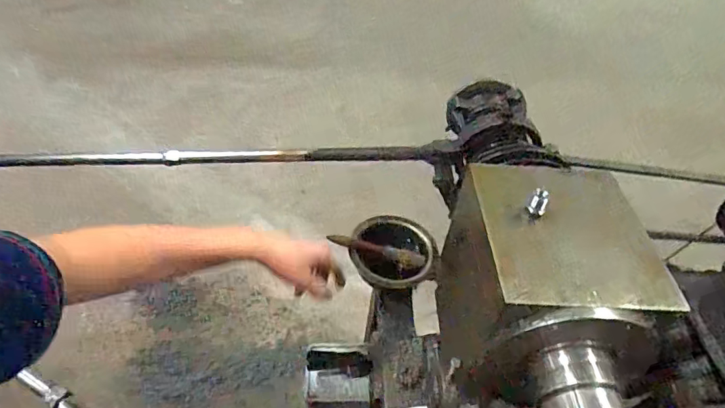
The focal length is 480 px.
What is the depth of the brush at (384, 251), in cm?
72.7
